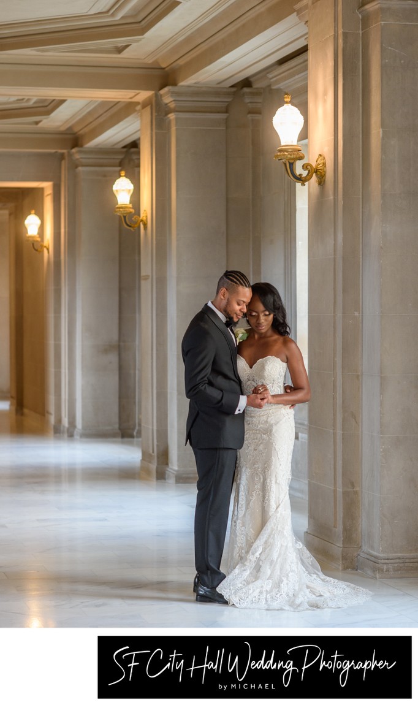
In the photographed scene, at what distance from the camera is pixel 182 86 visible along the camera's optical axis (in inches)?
433

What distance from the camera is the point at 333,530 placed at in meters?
7.09

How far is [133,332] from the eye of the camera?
15945 millimetres

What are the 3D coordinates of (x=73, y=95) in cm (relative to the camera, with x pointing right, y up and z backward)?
(-154, 292, -1143)

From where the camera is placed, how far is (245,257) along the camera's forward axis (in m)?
11.4

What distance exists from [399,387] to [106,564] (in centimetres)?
244

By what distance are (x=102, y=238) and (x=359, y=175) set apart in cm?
924

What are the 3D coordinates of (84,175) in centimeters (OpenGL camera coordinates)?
(-194, 276, -1573)

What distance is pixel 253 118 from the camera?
1124cm

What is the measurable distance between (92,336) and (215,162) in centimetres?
525

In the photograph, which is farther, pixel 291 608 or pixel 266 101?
pixel 266 101

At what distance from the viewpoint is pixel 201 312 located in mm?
5980

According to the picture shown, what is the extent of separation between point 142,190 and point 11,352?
10.4 m

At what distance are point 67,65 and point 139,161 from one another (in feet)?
14.9

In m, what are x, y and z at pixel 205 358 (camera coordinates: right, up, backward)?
(-0.02, -0.03, -5.86)

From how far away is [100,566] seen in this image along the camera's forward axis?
715cm

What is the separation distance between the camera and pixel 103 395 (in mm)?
15742

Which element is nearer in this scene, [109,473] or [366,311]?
[366,311]

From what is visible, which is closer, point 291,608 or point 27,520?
point 291,608

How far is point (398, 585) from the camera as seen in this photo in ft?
21.3

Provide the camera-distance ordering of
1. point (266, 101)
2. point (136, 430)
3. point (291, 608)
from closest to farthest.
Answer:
point (291, 608), point (266, 101), point (136, 430)

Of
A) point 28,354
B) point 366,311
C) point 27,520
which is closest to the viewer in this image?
point 366,311

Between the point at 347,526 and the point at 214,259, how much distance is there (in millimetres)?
4894
